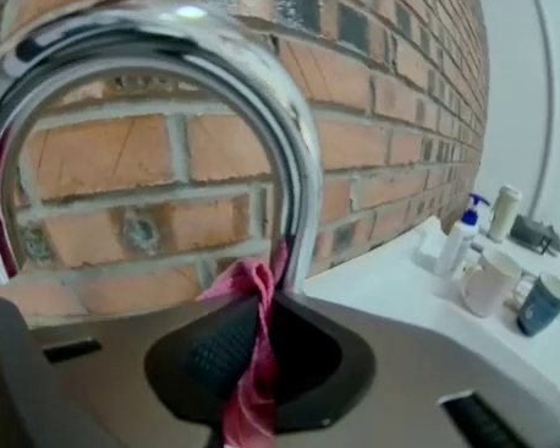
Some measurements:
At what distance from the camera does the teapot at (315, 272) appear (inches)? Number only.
Not in frame.

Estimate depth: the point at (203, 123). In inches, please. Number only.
4.2

